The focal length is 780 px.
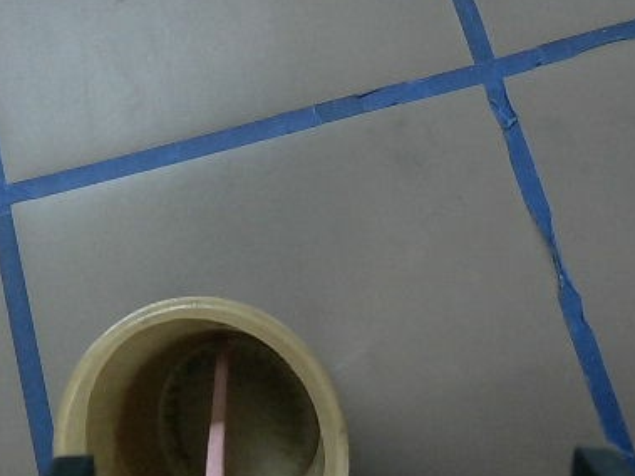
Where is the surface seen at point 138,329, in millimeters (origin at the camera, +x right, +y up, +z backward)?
(-52, -26, -225)

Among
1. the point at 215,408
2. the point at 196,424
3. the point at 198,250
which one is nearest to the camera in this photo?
the point at 215,408

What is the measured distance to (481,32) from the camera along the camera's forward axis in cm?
37.3

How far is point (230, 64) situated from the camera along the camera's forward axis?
0.369 meters

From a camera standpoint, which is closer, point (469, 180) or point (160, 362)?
point (160, 362)

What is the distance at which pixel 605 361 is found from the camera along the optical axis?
0.350 m

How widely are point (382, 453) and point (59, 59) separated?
0.236 m

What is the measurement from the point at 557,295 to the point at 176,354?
0.553 ft

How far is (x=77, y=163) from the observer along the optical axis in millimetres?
360

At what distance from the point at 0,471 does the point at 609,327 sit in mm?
273

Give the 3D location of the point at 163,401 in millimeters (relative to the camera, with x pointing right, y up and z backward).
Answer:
(-65, -69, -330)

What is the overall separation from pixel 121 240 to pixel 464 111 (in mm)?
171

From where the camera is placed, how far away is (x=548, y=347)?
0.351 metres

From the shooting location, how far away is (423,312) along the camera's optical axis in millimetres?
352

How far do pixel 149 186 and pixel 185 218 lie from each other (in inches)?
0.90

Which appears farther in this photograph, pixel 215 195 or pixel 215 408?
pixel 215 195

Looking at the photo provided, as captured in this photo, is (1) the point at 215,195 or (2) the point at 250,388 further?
(1) the point at 215,195

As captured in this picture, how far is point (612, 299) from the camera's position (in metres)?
0.354

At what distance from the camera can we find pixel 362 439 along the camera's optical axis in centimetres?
34.3

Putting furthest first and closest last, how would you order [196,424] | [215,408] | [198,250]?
[198,250] > [196,424] > [215,408]

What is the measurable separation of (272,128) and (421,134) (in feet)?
0.229

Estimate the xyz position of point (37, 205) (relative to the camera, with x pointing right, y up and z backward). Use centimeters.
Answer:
(-13.0, 1.5, -35.6)

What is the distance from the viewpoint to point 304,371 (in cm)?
22.4
